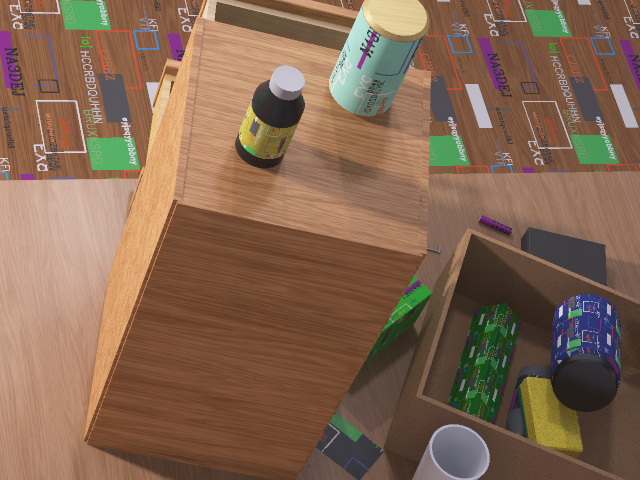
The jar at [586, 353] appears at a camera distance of 2.12 metres.
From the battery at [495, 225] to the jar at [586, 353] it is 0.32 metres.
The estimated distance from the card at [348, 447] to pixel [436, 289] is 0.25 metres.
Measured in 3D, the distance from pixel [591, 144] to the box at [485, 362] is 1.50 metres.
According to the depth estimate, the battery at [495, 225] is 2.39 metres from the camera.
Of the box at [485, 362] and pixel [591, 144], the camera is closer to the box at [485, 362].
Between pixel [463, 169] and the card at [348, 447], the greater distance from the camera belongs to pixel [463, 169].
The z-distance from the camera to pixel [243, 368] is 1.91 metres.
